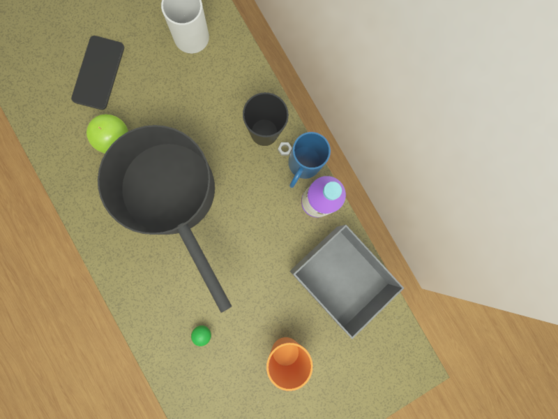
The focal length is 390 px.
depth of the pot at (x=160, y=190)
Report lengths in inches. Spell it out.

Thirty-two inches.

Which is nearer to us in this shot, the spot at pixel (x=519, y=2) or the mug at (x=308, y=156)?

The spot at pixel (x=519, y=2).

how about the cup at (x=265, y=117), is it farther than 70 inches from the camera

No.

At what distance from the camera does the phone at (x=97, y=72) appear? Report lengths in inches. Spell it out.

Thirty-two inches.

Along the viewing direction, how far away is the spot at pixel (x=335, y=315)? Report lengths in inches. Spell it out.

Thirty-two inches.

